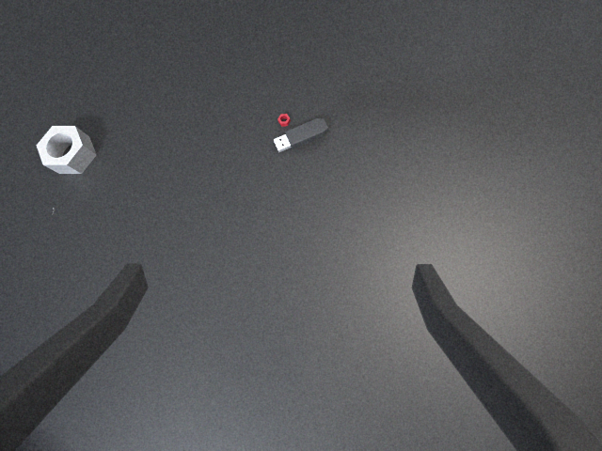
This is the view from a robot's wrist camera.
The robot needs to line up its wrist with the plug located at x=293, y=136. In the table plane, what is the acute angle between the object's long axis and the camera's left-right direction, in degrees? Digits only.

23

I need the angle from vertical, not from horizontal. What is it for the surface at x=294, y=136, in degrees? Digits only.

89

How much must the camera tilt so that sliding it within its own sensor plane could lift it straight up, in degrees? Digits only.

74

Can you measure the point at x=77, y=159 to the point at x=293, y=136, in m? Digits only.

0.196

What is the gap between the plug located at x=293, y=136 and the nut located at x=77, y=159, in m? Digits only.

0.169

